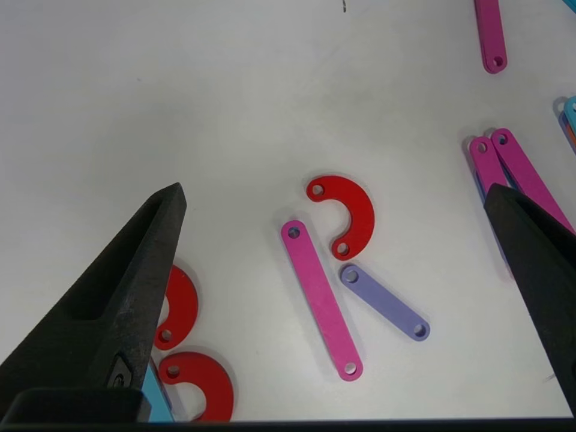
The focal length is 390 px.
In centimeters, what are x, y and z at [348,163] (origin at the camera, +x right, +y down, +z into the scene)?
(5.0, -4.3, 31.4)

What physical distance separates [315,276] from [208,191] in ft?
0.349

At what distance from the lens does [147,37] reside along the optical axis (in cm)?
31.0

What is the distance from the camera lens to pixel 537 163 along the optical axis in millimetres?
325

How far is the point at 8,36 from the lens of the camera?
0.995 feet

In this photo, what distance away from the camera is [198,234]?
0.304 metres

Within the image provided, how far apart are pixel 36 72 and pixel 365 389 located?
1.167ft

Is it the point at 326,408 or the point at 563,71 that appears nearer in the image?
the point at 326,408

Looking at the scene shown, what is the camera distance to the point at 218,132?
1.012 feet

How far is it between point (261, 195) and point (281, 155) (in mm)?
36

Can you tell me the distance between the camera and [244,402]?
300 mm

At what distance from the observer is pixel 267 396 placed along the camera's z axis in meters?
0.301

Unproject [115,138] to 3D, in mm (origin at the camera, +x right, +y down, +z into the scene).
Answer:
(-132, -59, 304)

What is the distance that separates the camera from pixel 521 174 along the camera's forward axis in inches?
12.30

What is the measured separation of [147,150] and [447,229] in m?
0.250

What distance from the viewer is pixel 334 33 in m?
0.319

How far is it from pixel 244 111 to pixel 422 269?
193mm

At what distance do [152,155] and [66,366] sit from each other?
0.256 metres

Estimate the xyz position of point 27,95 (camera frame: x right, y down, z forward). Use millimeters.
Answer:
(-197, -91, 301)

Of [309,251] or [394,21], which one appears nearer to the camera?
[309,251]
